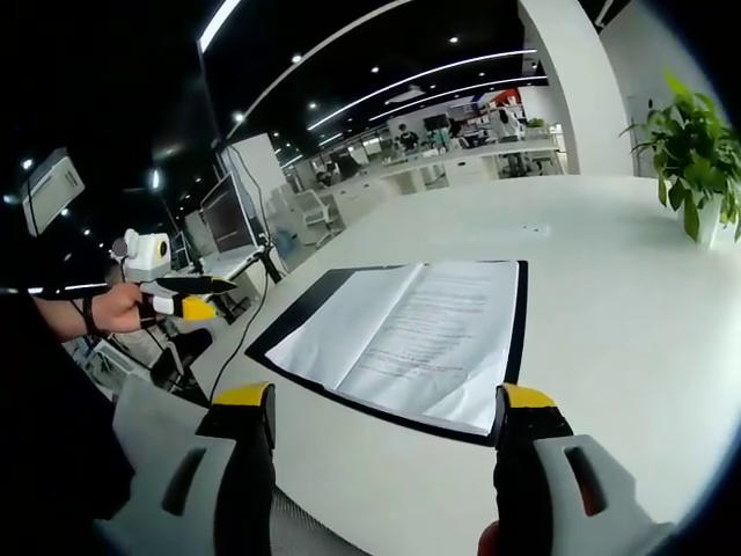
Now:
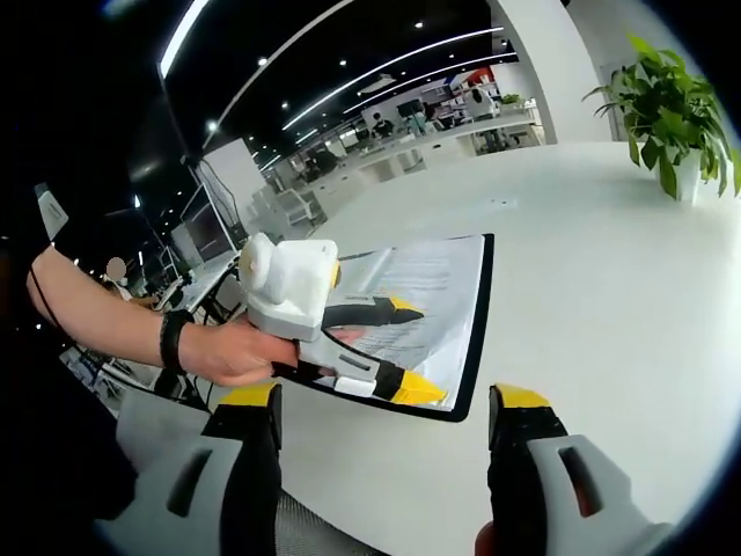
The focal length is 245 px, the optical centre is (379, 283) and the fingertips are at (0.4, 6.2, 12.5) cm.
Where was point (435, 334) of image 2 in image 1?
[472, 357]
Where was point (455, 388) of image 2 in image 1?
[492, 413]
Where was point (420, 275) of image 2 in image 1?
[455, 295]
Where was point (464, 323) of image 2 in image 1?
[502, 348]
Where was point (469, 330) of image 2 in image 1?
[506, 355]
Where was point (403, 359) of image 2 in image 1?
[440, 380]
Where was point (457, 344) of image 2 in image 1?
[495, 369]
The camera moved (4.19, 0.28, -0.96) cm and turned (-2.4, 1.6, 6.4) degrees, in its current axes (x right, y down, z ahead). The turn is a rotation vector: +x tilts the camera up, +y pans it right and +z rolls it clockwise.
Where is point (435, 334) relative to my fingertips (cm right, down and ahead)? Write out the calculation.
In image 1: (472, 357)
Lens distortion: too large to triangulate
Depth ≈ 26.3 cm
Right of the camera ≈ 6.2 cm
Down from the camera ≈ 5.7 cm
Offset = (right, down, depth) − fingertips = (6.2, 5.7, 26.3) − (0.4, 6.2, 12.5) = (5.8, -0.5, 13.8) cm
Would closing now pinch that exact spot? no
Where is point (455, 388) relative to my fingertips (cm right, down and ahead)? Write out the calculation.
In image 1: (492, 413)
Lens distortion: too large to triangulate
Depth ≈ 20.4 cm
Right of the camera ≈ 7.0 cm
Down from the camera ≈ 9.7 cm
Offset = (right, down, depth) − fingertips = (7.0, 9.7, 20.4) − (0.4, 6.2, 12.5) = (6.6, 3.5, 7.9) cm
Would closing now pinch that exact spot? no
